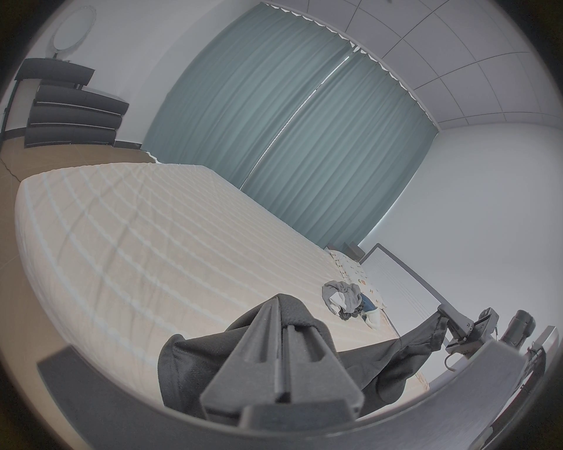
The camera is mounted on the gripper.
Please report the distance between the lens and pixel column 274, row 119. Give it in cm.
Approximately 150.8 cm.
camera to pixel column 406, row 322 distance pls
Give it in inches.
Its depth is about 32.0 in.
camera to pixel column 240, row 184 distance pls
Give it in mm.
It's roughly 1738 mm from the lens.
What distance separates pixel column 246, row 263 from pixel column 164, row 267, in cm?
Estimated: 30.2 cm.
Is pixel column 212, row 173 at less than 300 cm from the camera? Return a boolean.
True
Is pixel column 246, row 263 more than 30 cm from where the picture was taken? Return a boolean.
True
